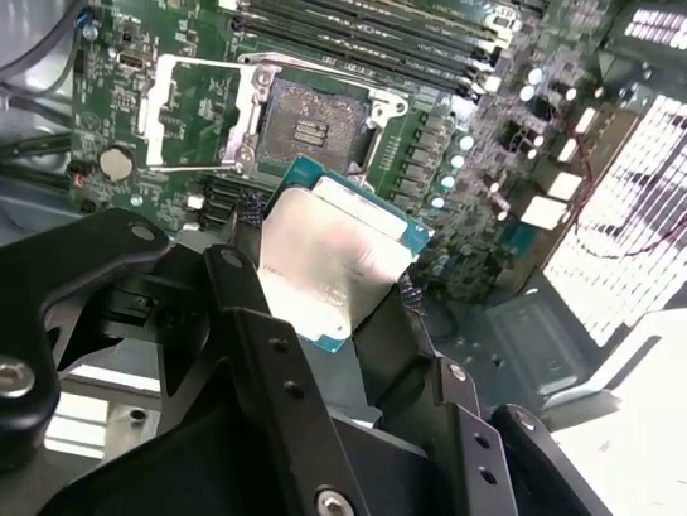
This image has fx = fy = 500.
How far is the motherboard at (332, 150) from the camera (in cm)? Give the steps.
Actual span ≈ 29.5 cm
Endpoints: (72, 150), (546, 150)
Span in the image = 546 − 72 = 474 px
Distance from the camera = focal length × actual span / span in the image = 500 × 29.5 / 474 = 31.1 cm
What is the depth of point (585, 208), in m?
0.289
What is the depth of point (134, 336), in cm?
10.5
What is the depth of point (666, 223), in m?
0.231
